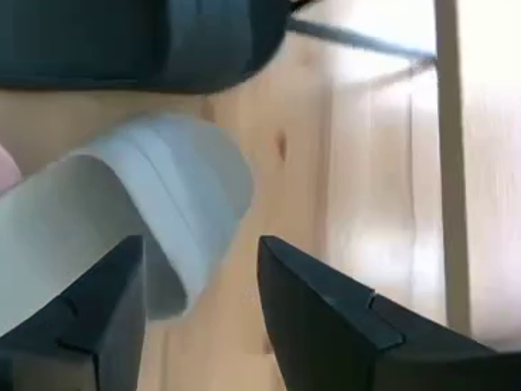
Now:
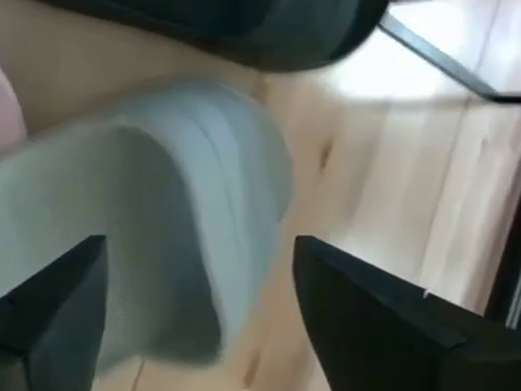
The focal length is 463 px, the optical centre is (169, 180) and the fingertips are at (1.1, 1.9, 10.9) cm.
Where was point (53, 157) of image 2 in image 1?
[36, 189]
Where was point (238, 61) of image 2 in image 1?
[182, 93]
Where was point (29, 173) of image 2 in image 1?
[21, 199]
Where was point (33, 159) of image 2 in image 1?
[22, 193]
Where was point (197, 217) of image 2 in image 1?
[145, 214]
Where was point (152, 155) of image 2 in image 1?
[103, 172]
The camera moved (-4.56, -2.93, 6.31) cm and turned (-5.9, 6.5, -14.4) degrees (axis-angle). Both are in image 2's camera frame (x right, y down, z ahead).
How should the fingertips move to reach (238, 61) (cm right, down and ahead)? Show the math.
Same point in image 1: (182, 93)
Lens distortion: small
Without the rotation = (182, 93) rotated by (5.9, -6.5, 14.4) degrees = (157, 42)
Shift in x = 157 − 238 = -81 px
Pixels from centre = 157 − 169 = -12 px
Depth = (focal length × move right − pixels from centre × move ahead) / shift = (463 × (-4.56) − (-12) × 6.31) / (-81) = (-2111.28 − (-75.72)) / (-81) = -2035.56 / (-81) = 25.1 cm
Right of the camera = (x − centre x) × depth / focal length = (238 − 169) × 25.1 / 463 = 3.7 cm
Down from the camera = (y − centre y) × depth / focal length = (61 − 180) × 25.1 / 463 = -6.5 cm
From the fingertips = (right, down, depth) − fingertips = (3.7, -6.5, 25.1) − (1.1, 1.9, 10.9) = (2.6, -8.4, 14.2) cm
Between the fingers? no
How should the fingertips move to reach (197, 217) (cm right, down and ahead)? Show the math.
Same point in image 1: (145, 214)
Lens distortion: small
Without the rotation = (145, 214) rotated by (5.9, -6.5, 14.4) degrees = (91, 153)
Shift in x = 91 − 197 = -106 px
Pixels from centre = 91 − 169 = -78 px
Depth = (focal length × move right − pixels from centre × move ahead) / shift = (463 × (-4.56) − (-78) × 6.31) / (-106) = (-2111.28 − (-492.18)) / (-106) = -1619.1 / (-106) = 15.3 cm
Right of the camera = (x − centre x) × depth / focal length = (197 − 169) × 15.3 / 463 = 0.9 cm
Down from the camera = (y − centre y) × depth / focal length = (217 − 180) × 15.3 / 463 = 1.2 cm
From the fingertips = (right, down, depth) − fingertips = (0.9, 1.2, 15.3) − (1.1, 1.9, 10.9) = (-0.2, -0.7, 4.4) cm
Between the fingers? no
